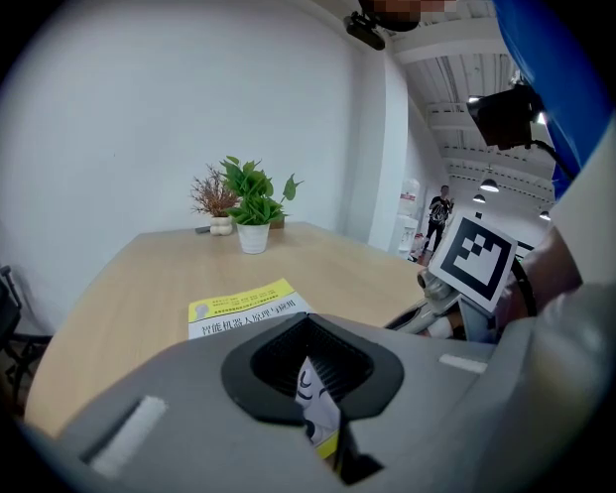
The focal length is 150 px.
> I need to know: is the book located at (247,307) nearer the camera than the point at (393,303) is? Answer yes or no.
Yes.
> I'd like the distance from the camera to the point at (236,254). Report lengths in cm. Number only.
44.1
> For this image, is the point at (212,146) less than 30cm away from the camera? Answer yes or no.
No.
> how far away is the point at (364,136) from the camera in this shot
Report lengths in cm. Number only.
107.1
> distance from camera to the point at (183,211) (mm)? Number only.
597
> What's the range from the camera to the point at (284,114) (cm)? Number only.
70.3
